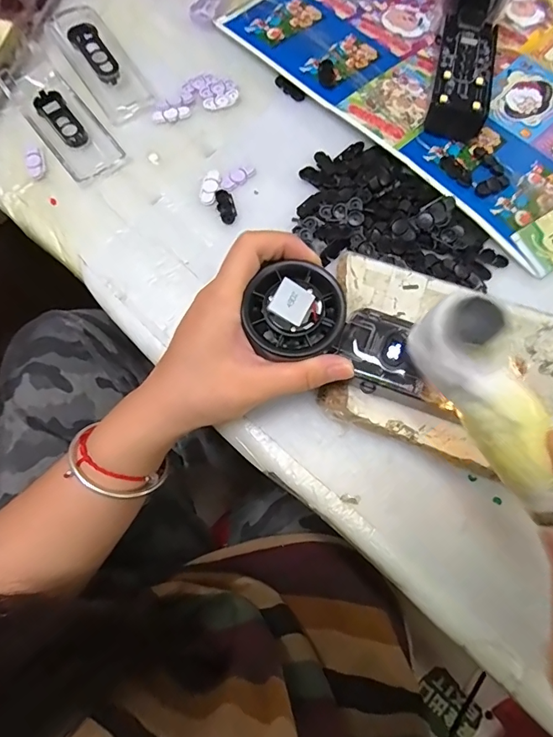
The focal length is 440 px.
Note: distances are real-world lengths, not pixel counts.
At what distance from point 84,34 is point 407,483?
42.9cm

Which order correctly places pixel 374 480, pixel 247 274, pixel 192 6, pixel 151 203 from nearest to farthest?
pixel 247 274 → pixel 374 480 → pixel 151 203 → pixel 192 6

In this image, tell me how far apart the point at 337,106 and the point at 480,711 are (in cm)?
110.1

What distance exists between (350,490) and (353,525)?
2.1 centimetres

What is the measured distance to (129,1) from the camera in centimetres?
41.0

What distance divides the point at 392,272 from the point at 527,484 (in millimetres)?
165

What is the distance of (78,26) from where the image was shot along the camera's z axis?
37.9cm

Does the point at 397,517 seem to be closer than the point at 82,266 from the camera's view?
Yes

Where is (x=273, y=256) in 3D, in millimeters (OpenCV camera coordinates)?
(-1, -62, 248)

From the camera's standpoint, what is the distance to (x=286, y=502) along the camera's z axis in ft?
1.507

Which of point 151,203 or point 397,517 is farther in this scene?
point 151,203

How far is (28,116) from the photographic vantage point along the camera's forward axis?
1.205 feet

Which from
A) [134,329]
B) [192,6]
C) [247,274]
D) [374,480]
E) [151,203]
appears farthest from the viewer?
[192,6]

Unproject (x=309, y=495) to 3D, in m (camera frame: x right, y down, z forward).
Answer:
(0.021, 0.080, 0.274)

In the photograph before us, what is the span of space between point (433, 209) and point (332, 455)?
0.192 meters

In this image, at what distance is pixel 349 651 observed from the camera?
1.162 ft

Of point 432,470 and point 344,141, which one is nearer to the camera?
point 432,470

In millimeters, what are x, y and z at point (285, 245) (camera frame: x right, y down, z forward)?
(6, -67, 245)

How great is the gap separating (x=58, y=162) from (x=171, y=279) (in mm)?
135

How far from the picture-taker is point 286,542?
1.368ft

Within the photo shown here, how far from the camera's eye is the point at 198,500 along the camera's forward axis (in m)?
1.070

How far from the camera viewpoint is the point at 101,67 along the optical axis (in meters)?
0.377

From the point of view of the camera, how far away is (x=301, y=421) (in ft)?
0.941
